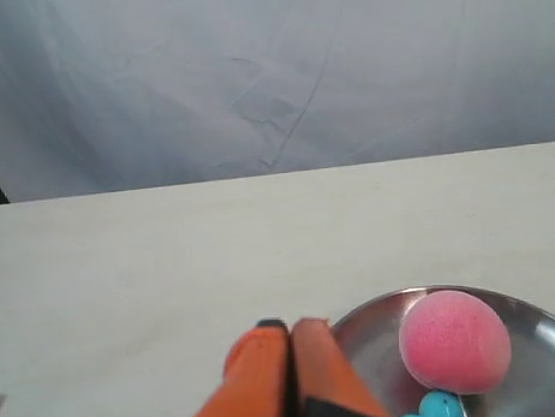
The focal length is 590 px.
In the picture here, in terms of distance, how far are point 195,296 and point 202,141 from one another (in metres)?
0.32

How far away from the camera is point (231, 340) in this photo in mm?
517

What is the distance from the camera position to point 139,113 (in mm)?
790

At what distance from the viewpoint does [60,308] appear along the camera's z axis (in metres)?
0.55

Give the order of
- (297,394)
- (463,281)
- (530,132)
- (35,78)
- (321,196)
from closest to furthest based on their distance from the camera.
1. (297,394)
2. (463,281)
3. (321,196)
4. (35,78)
5. (530,132)

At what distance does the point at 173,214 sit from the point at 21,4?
307 millimetres

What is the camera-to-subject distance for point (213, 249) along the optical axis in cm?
60.8

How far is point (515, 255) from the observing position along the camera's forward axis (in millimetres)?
593

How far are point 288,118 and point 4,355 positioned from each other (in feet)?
1.52

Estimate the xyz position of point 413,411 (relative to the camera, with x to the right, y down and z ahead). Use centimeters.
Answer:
(10.4, 15.5, 45.5)

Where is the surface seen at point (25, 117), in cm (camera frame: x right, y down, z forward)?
(-33.6, -12.2, 80.1)

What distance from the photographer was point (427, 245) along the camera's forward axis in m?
0.61

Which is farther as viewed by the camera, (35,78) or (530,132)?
(530,132)

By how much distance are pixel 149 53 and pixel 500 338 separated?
52.7 centimetres

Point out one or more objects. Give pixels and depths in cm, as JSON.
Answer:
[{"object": "peach", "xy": [455, 340], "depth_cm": 42.6}, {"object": "table", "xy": [84, 292], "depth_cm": 56.5}]

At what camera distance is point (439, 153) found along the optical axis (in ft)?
2.87

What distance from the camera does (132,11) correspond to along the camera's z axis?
704mm

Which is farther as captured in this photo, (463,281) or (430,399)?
(463,281)
